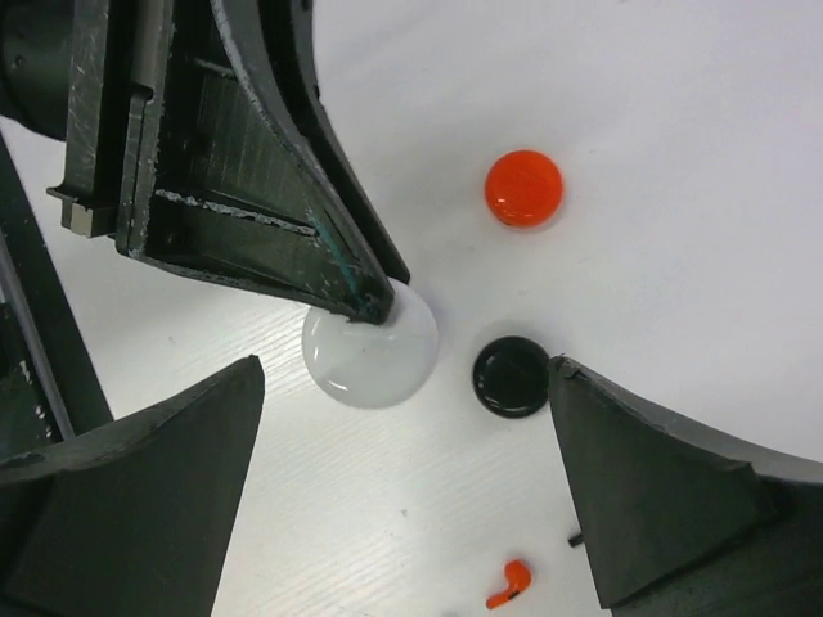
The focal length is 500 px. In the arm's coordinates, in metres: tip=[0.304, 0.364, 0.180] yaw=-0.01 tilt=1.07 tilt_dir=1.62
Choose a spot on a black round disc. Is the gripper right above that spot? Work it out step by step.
Black round disc: at (509, 375)
Going straight down, the gripper lands at: (414, 371)
Offset right in the picture ≈ 0.043 m
Offset up in the picture ≈ 0.004 m
Picture right, in the arm's axes = (cos(yaw), sin(yaw)) = (cos(-0.01), sin(-0.01)) = (1.000, -0.010)
Picture up, in the arm's axes = (-sin(yaw), cos(yaw)) = (0.010, 1.000)
Move = offset right × picture right + offset up × picture up = 0.043 × (1.000, -0.010) + 0.004 × (0.010, 1.000) = (0.043, 0.004) m
New position = tip + move = (0.304, 0.364) + (0.043, 0.004) = (0.347, 0.368) m
Length of the move = √(0.043² + 0.004²) = 0.043 m
Lined up (within 0.02 m)? 0.043 ≥ 0.02, so no
